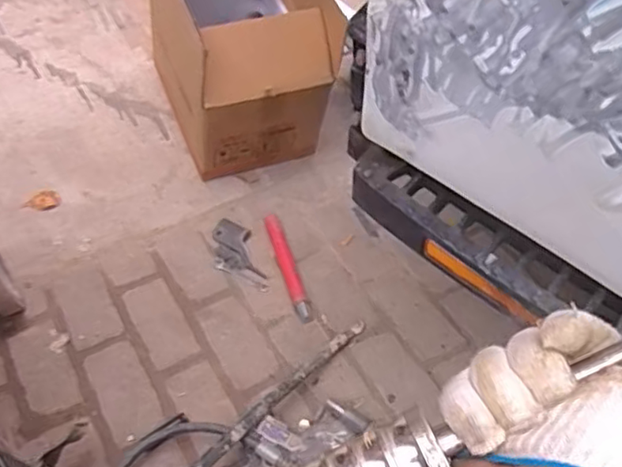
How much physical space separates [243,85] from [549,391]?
0.893 m

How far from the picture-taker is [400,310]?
1.118m

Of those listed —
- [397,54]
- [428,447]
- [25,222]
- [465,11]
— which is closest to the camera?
[428,447]

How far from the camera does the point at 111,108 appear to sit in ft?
4.427

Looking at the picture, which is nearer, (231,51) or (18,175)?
(231,51)

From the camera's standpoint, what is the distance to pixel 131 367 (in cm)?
99.5

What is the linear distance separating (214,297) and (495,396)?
83.3cm

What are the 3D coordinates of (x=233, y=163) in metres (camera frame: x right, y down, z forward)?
(-0.158, -0.140, 1.248)

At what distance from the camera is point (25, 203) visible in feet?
3.930

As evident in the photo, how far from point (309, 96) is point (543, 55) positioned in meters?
0.752

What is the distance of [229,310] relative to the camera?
108.5 centimetres

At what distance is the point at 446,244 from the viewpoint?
606 millimetres

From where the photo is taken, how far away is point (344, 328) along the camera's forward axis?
1.075m

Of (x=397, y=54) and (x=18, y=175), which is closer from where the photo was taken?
(x=397, y=54)

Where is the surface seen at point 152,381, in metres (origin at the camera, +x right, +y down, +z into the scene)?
(-0.258, 0.241, 0.981)

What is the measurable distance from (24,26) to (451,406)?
146.6 centimetres

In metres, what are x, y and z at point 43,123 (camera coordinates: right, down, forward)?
(-0.567, -0.231, 1.297)

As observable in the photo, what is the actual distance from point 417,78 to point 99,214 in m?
0.839

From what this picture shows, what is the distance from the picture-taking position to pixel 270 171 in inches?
51.86

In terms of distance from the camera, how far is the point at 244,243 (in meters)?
1.182

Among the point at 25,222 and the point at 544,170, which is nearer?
the point at 544,170

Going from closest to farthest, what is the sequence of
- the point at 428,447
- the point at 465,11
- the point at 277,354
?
the point at 428,447
the point at 465,11
the point at 277,354

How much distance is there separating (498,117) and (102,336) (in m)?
0.784
